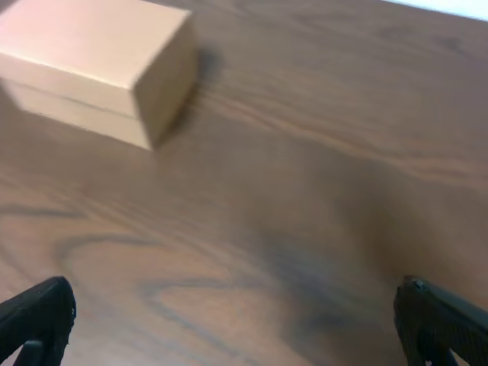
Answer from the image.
(1) Figure out if the end effector must move up or down in its own image frame to point at the box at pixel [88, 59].
Solution: up
(2) Is the box to the gripper's left or to its right?
Solution: left
(3) Is the gripper going to be short of the box even after moving 0.1 meters in the direction it points?
Solution: yes
